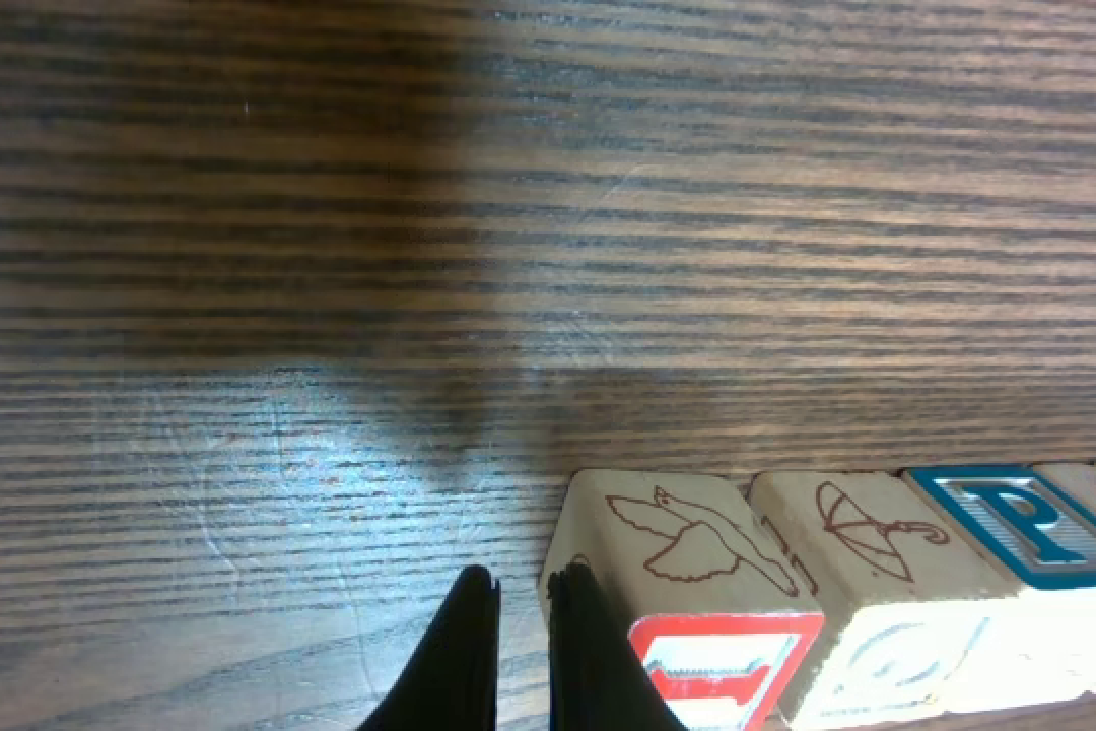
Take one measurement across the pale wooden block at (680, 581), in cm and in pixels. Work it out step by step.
True size ≈ 4.2 cm
Edge pixels: (566, 493), (794, 670)
Size in pixels = √((794 - 566)² + (670 - 493)²) = 289 px
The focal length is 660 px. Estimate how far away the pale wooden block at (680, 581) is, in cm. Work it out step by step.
Depth = focal length × true size / size in pixels = 660 × 4.2 / 289 = 9.6 cm
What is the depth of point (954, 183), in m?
0.095
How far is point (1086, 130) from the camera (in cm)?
9.4
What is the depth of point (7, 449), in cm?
8.9
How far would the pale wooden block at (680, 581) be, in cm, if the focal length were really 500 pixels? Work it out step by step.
Depth = focal length × true size / size in pixels = 500 × 4.2 / 289 = 7.3 cm
